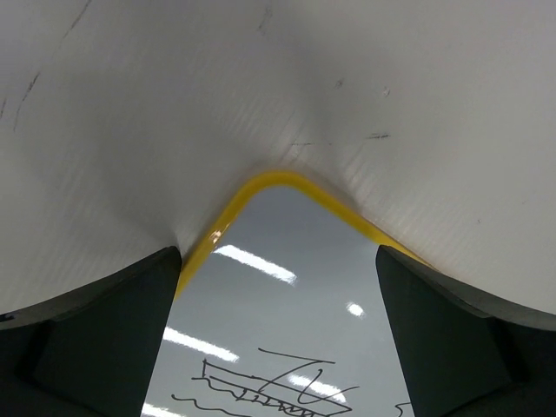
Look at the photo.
(1) What's the fingertip-to-target distance if the target is the board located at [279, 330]?
1. 5 centimeters
2. 10 centimeters
Solution: 1.
